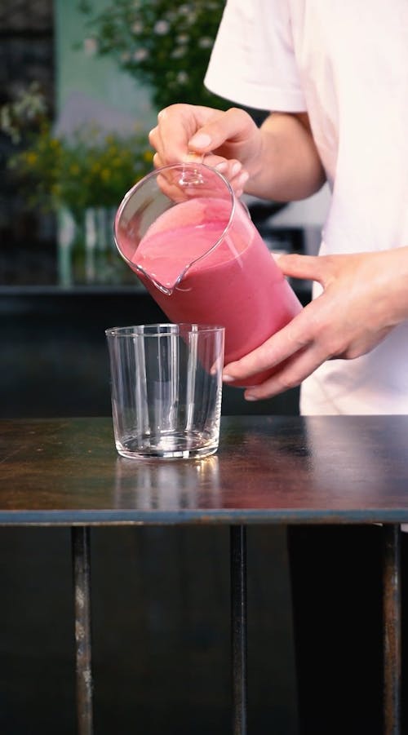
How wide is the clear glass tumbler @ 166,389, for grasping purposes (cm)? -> approx. 8.8 cm
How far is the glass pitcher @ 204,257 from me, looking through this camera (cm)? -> approx. 98.4 cm
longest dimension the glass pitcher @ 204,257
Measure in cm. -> approx. 15.9 cm
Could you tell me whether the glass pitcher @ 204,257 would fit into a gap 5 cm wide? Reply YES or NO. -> NO
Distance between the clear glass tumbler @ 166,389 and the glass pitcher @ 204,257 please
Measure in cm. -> approx. 9.0 cm
